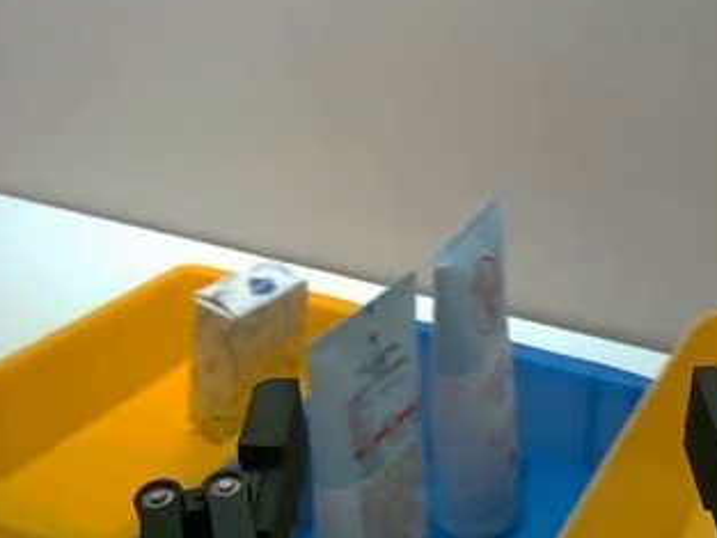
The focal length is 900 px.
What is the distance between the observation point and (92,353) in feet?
1.825

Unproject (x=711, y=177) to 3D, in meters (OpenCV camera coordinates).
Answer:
(0.213, -0.056, 0.525)

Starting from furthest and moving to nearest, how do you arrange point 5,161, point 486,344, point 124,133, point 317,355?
point 5,161 > point 124,133 > point 486,344 > point 317,355

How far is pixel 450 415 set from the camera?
1.363ft

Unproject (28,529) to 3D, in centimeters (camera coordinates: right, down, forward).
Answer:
(-13.8, 11.1, 39.3)

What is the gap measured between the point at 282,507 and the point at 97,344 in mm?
421

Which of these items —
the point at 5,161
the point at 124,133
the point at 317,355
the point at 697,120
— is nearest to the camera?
the point at 317,355

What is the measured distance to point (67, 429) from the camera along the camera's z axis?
551mm

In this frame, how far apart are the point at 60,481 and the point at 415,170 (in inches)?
12.20

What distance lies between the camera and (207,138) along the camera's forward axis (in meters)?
0.753

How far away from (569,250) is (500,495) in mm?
224

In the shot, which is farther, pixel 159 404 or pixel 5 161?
pixel 5 161

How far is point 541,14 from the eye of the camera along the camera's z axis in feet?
1.788

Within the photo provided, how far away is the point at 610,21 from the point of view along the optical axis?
521 millimetres

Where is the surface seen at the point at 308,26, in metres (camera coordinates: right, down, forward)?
(-0.034, -0.171, 0.649)

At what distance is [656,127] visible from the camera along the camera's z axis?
1.747 ft

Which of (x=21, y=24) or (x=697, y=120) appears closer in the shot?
(x=697, y=120)

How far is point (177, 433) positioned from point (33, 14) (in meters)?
0.436

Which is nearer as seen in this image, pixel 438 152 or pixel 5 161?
pixel 438 152

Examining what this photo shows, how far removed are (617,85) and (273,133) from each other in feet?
0.928

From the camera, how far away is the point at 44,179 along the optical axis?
894mm

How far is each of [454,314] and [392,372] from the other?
0.184 feet

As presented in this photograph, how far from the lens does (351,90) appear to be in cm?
65.1
